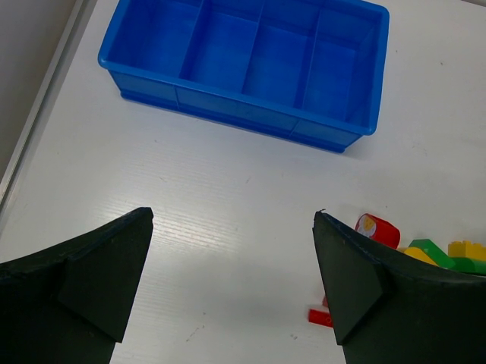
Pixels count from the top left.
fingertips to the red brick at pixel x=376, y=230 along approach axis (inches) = 4.1
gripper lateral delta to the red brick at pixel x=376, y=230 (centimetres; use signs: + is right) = 16.7
